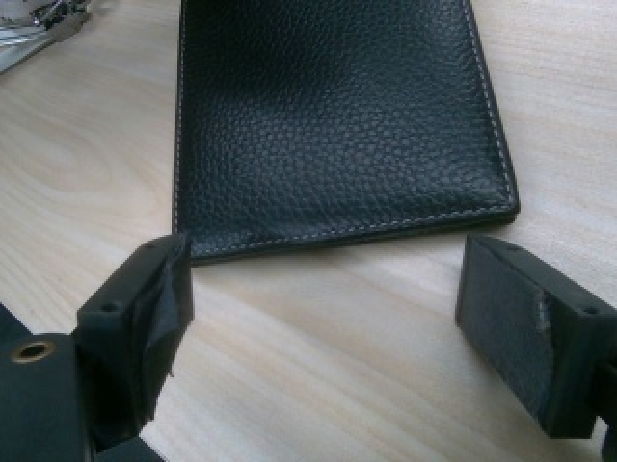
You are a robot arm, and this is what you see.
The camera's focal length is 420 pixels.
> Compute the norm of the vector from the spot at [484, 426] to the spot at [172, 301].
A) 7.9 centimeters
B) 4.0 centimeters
A
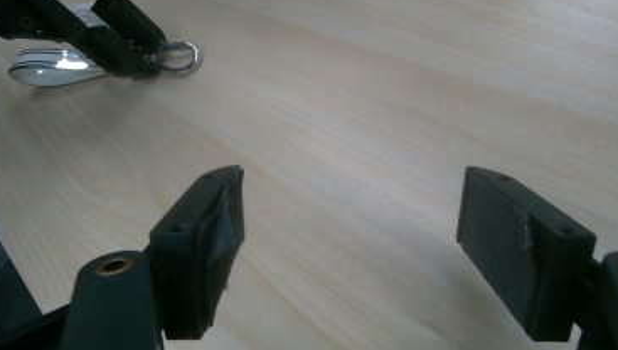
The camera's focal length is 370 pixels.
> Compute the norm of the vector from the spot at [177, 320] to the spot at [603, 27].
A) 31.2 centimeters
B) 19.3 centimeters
B
